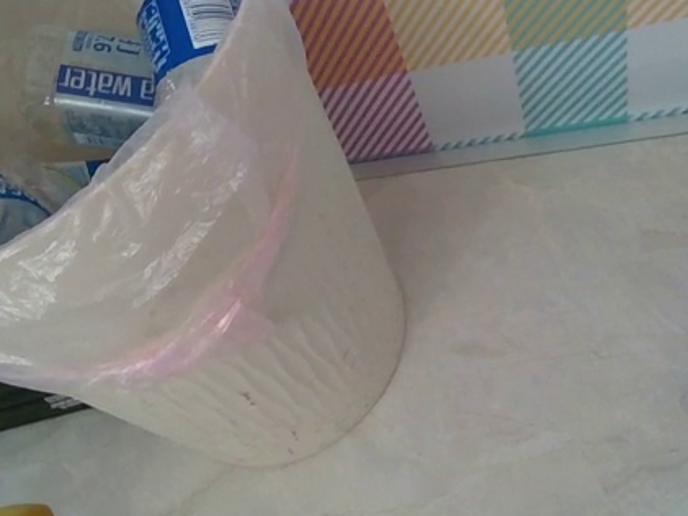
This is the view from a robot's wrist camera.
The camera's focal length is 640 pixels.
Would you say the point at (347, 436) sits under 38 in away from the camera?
yep
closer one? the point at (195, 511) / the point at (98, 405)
the point at (98, 405)
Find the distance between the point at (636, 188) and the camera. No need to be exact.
~20 in
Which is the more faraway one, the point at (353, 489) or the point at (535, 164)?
the point at (535, 164)
